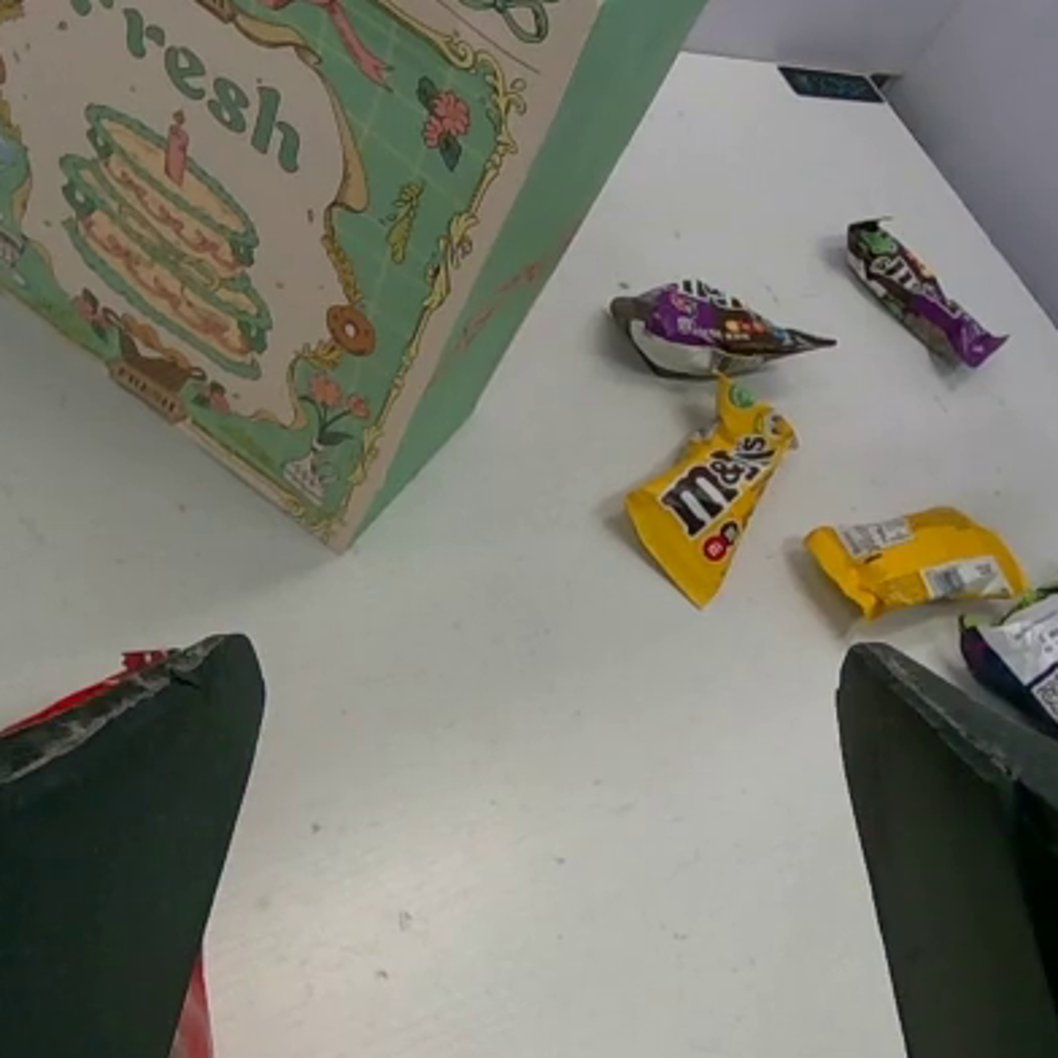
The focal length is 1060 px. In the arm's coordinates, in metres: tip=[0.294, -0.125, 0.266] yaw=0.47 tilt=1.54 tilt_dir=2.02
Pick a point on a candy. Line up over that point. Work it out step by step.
Candy: at (689, 330)
Spot straight below the gripper: (229, 1032)
Gap right in the image ≈ 0.157 m
Gap up in the image ≈ 0.346 m
Image right, in the arm's axes = (cos(yaw), sin(yaw)) = (cos(0.47), sin(0.47)) = (0.892, 0.453)
Image up, in the arm's axes = (-sin(yaw), cos(yaw)) = (-0.453, 0.892)
Move = gap right × image right + gap up × image up = 0.157 × (0.892, 0.453) + 0.346 × (-0.453, 0.892) = (-0.017, 0.380) m
Target = tip + move = (0.294, -0.125) + (-0.017, 0.380) = (0.277, 0.255) m
Distance to move = √((-0.017)² + 0.380²) = 0.380 m
Lined up before moving (within 0.02 m)? 0.380 ≥ 0.02, so no
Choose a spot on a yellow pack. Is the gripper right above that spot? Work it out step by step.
Yellow pack: at (916, 560)
Spot straight below the gripper: (229, 1032)
Gap right in the image ≈ 0.290 m
Gap up in the image ≈ 0.245 m
Image right, in the arm's axes = (cos(yaw), sin(yaw)) = (cos(0.47), sin(0.47)) = (0.892, 0.453)
Image up, in the arm's axes = (-sin(yaw), cos(yaw)) = (-0.453, 0.892)
Move = gap right × image right + gap up × image up = 0.290 × (0.892, 0.453) + 0.245 × (-0.453, 0.892) = (0.148, 0.350) m
Target = tip + move = (0.294, -0.125) + (0.148, 0.350) = (0.442, 0.225) m
Distance to move = √(0.148² + 0.350²) = 0.380 m
Lined up (within 0.02 m)? 0.380 ≥ 0.02, so no
